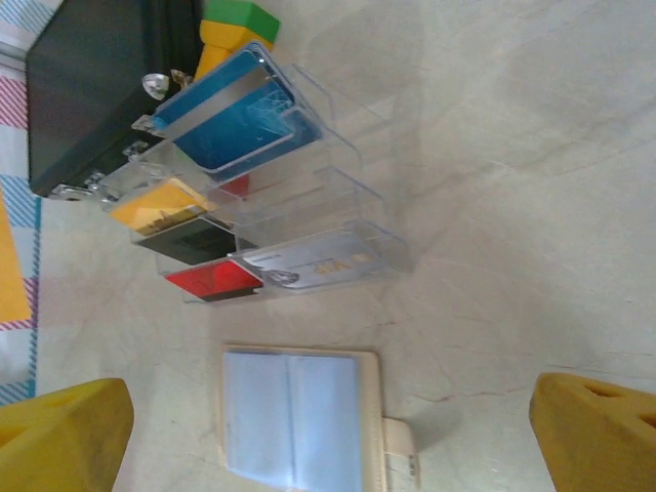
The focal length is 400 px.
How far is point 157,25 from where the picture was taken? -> 13.7 inches
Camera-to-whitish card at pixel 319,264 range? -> 10.1 inches
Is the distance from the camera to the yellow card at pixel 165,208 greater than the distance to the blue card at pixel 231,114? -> yes
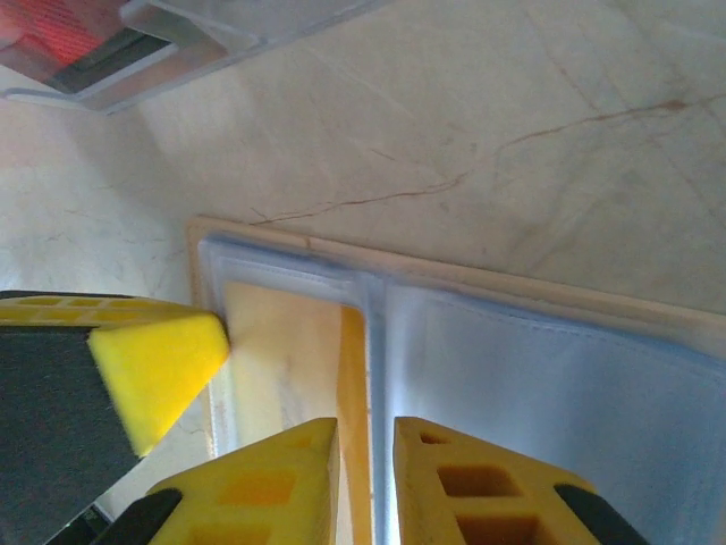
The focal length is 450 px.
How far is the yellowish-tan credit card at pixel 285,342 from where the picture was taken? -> 5.2 inches
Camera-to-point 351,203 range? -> 4.2 inches
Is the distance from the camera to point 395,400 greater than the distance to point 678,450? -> yes
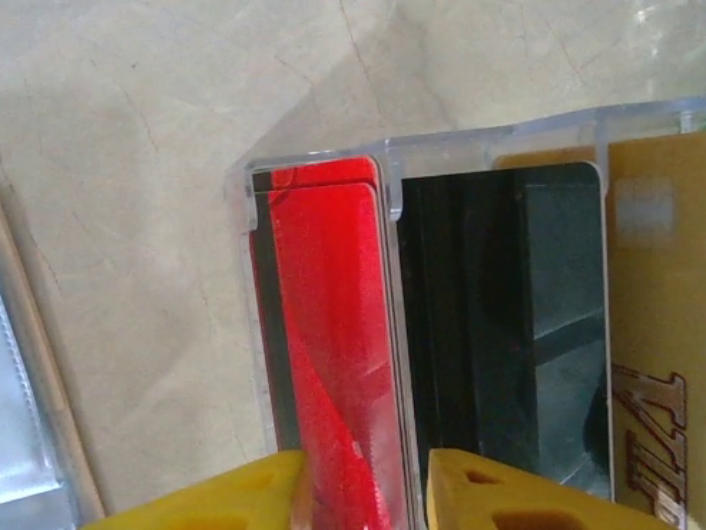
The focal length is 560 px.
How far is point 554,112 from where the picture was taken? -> 6.1 inches
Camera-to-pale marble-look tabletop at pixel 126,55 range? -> 5.3 inches
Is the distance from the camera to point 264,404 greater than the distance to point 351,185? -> yes
